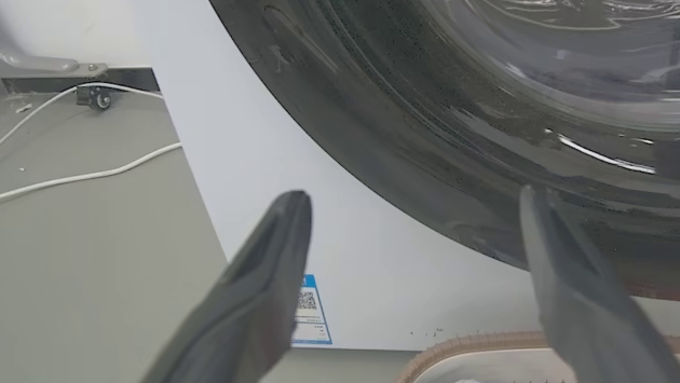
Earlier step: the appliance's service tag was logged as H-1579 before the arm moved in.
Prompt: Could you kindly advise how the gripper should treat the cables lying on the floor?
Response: Avoid snagging or pulling them.

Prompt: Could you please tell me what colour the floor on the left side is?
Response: The floor on the left is grey.

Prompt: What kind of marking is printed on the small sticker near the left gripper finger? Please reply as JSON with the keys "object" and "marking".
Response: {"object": "sticker", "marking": "QR code"}

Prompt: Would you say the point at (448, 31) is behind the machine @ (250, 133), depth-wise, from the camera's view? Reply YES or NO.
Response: NO.

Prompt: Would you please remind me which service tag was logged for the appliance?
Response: H-1579

